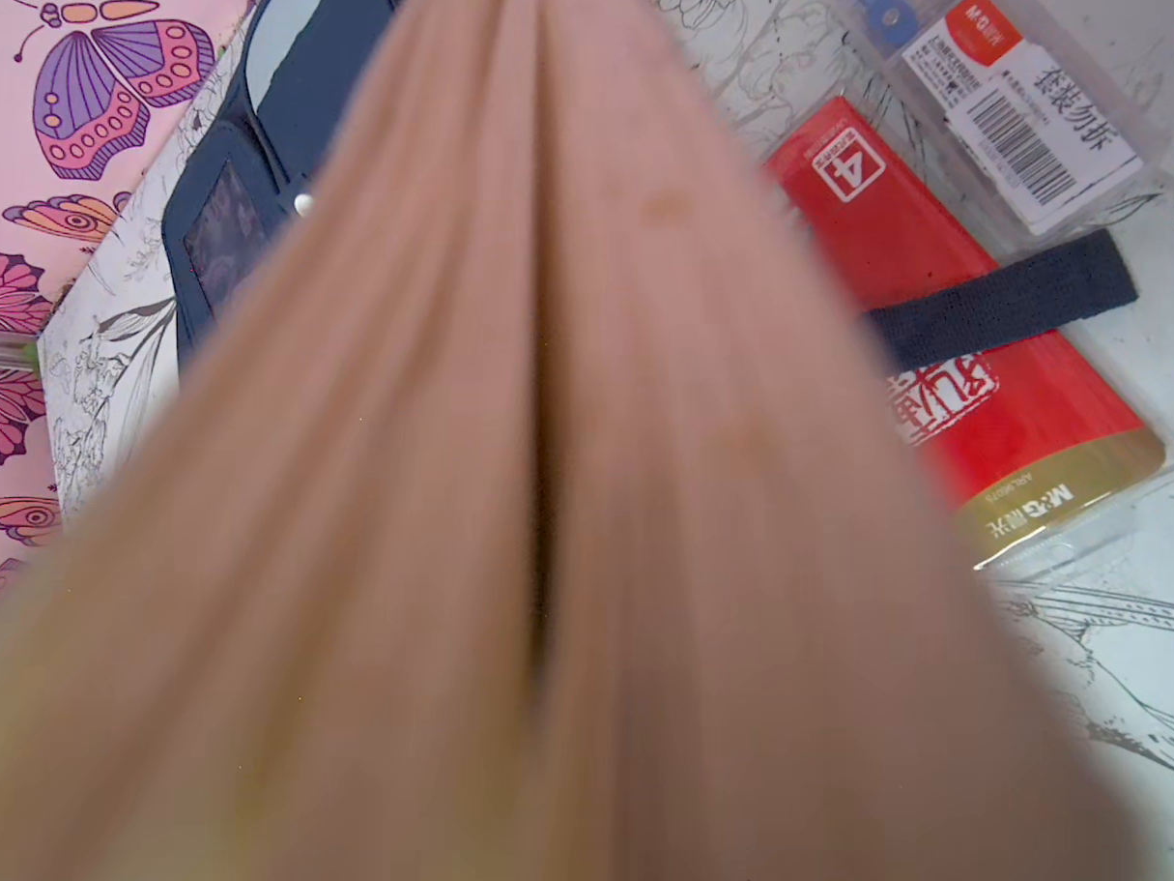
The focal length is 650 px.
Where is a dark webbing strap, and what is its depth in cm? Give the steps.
Pixel: (1004, 303)
Edge pixels: (990, 272), (1015, 342)
Apparent span = sqrt((1015 - 990)^2 + (342 - 272)^2) = 74 px
Actual span: about 2.4 cm
Depth = focal length * actual span / apparent span = 650 * 2.4 / 74 = 21.1 cm
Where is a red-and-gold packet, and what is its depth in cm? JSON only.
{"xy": [1054, 416], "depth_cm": 21.2}
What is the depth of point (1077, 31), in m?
0.214
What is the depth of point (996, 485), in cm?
22.2
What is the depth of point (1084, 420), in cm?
20.8
